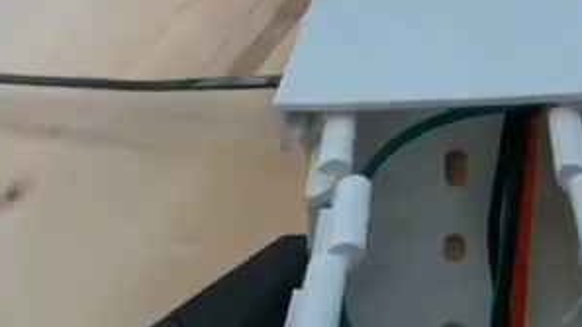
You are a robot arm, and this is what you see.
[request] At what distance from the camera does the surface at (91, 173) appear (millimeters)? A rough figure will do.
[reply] Estimated at 172 millimetres.
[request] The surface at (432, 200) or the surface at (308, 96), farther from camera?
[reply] The surface at (432, 200) is more distant.
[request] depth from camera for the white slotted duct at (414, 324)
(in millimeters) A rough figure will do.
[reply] Looks like 114 millimetres.
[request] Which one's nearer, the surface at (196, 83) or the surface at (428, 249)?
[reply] Should be the surface at (428, 249).
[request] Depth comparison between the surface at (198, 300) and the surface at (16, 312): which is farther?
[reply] The surface at (16, 312) is further.
